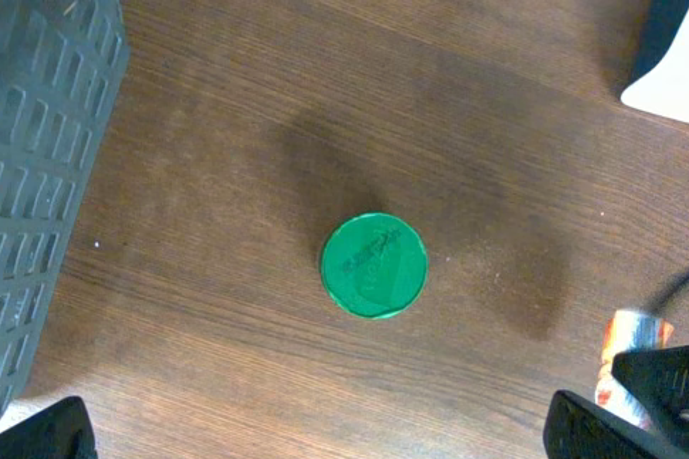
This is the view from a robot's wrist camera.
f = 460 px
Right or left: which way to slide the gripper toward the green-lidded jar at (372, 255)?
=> right
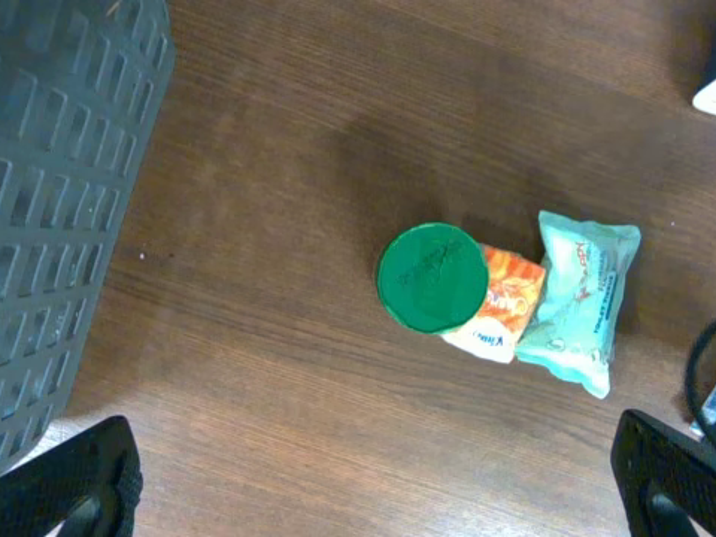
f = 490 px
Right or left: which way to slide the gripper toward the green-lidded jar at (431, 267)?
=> right
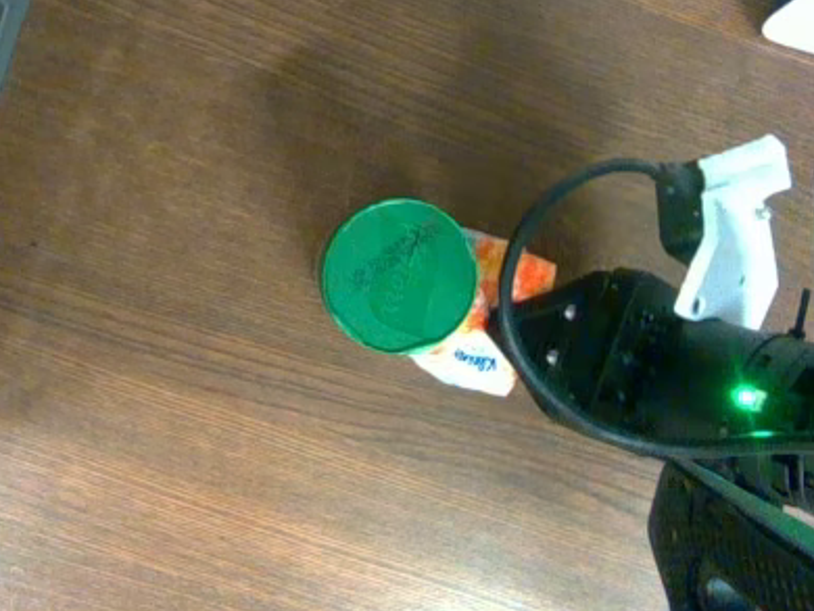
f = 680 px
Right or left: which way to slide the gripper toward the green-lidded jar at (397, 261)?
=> right
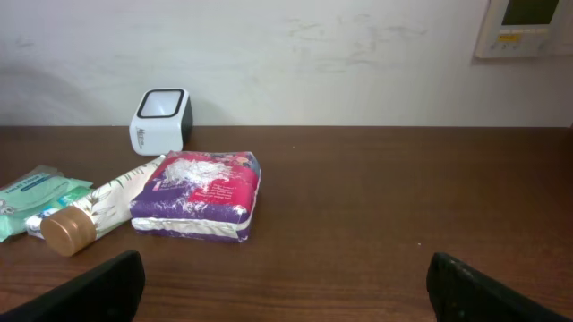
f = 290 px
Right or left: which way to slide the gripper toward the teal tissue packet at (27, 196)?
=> left
